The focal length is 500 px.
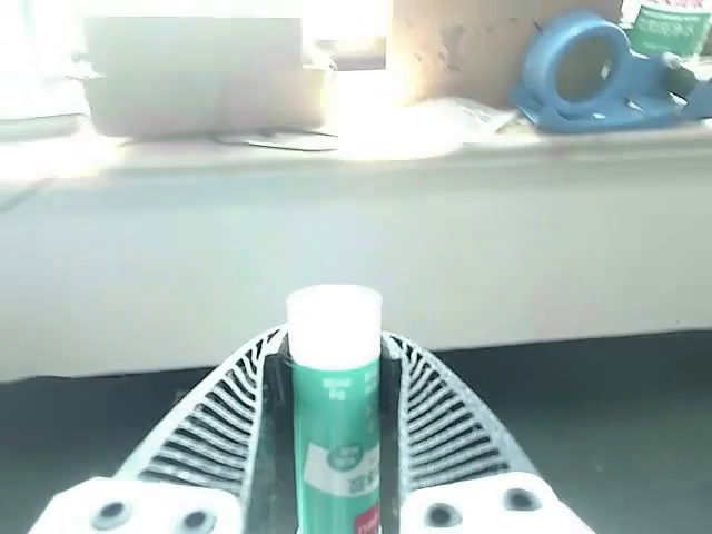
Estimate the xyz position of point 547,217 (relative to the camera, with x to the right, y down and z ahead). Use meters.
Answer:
(0.175, -0.038, 0.450)

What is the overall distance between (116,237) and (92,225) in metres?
0.020

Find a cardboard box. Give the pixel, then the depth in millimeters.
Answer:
[467,46], 451 millimeters

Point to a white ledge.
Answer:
(356, 246)

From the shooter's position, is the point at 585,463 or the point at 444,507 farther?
the point at 585,463

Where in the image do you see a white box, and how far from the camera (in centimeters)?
[201,72], 37.6 centimeters

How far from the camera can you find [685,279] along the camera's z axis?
0.504 m

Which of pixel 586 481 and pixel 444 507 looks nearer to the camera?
pixel 444 507

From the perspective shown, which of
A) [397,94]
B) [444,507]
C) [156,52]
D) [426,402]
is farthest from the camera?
[397,94]

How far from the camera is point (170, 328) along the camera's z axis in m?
0.503

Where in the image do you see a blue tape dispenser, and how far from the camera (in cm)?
(584, 72), 43.7 cm

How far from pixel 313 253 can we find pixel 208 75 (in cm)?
17.0

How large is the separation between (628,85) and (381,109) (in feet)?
0.685

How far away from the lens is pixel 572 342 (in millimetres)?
567

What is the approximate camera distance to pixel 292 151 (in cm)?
38.8

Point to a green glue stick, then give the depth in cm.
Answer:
[335, 435], 12.1 cm

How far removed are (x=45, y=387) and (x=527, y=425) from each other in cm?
51.8

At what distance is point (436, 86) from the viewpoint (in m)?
0.469

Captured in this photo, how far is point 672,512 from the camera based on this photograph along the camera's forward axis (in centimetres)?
40.4

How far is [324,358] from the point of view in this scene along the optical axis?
117mm

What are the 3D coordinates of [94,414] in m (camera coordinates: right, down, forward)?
(-0.269, 0.162, 0.532)

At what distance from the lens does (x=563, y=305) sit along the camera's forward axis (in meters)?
0.516
